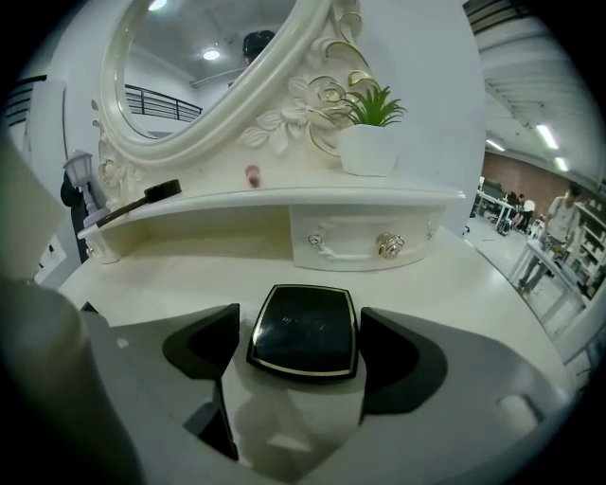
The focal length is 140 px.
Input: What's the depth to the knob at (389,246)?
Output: 110 mm
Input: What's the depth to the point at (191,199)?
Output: 109 mm
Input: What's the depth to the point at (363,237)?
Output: 122 mm
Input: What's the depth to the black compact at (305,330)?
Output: 82 mm
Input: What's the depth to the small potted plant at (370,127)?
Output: 101 mm
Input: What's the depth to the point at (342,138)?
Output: 128 mm
